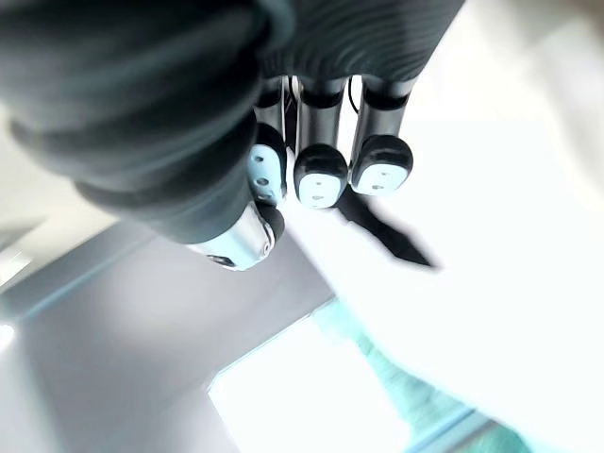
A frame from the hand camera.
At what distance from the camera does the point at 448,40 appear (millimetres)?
~256mm
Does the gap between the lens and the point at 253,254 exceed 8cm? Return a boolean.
True
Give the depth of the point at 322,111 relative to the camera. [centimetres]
~11.4cm
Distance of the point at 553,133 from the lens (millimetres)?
~224mm
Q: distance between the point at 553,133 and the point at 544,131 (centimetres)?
~0.7cm
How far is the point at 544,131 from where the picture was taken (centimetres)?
~23.0cm
